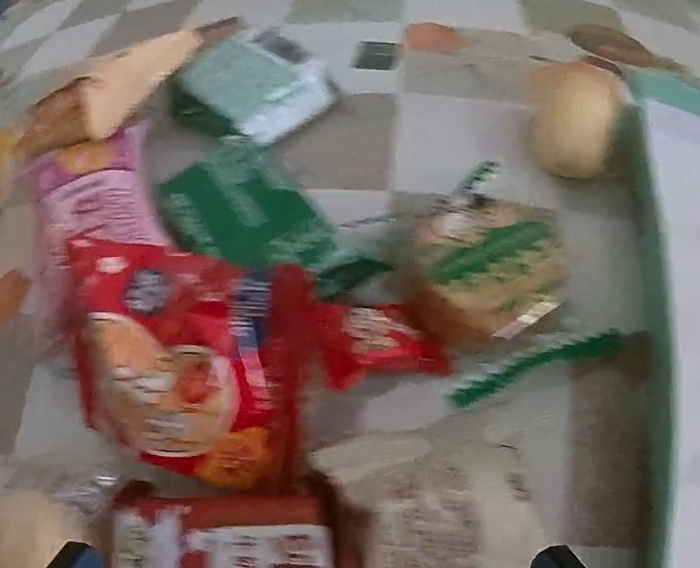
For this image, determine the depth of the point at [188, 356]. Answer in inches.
around 5.0 inches
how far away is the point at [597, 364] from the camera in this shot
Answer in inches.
around 6.2 inches
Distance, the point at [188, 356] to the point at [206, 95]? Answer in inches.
around 5.1 inches
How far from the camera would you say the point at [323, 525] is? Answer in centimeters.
around 11.9 centimeters
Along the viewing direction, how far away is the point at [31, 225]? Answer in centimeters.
around 21.6 centimeters
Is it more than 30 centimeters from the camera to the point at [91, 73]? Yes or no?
no
